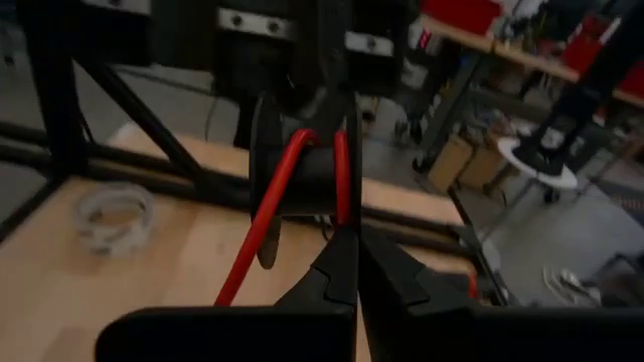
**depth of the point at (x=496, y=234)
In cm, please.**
It's about 216 centimeters away.

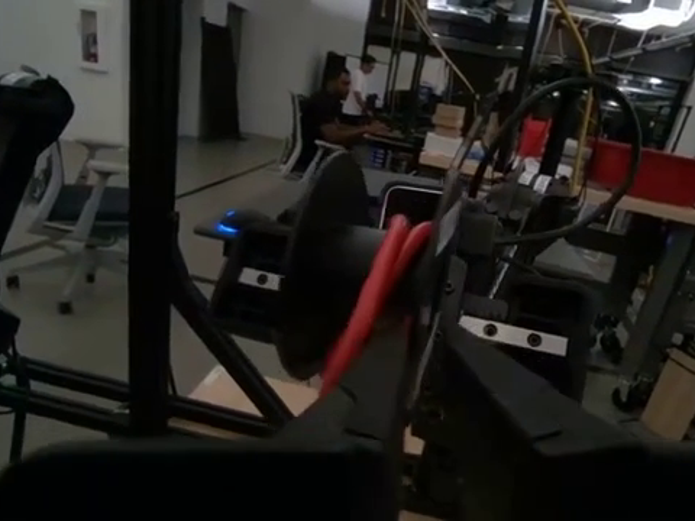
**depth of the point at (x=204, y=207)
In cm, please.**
It's about 374 centimeters away.

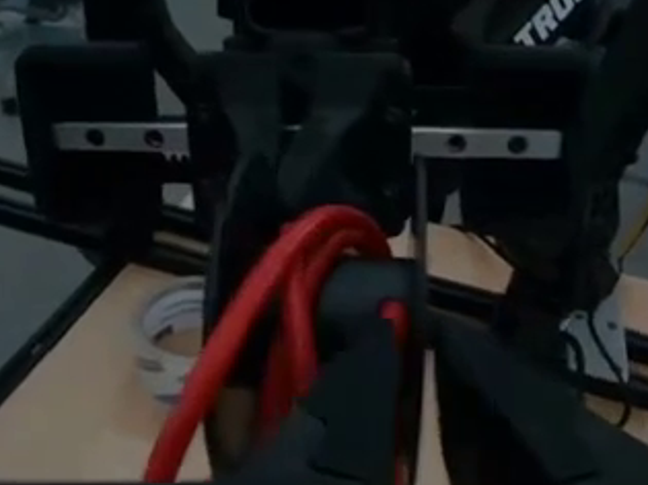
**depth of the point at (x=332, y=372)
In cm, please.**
It's about 8 centimeters away.

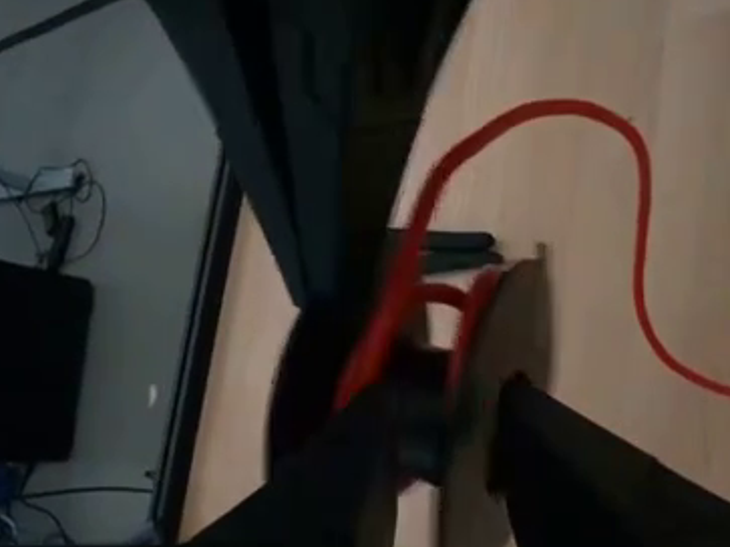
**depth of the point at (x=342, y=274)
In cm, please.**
It's about 11 centimeters away.

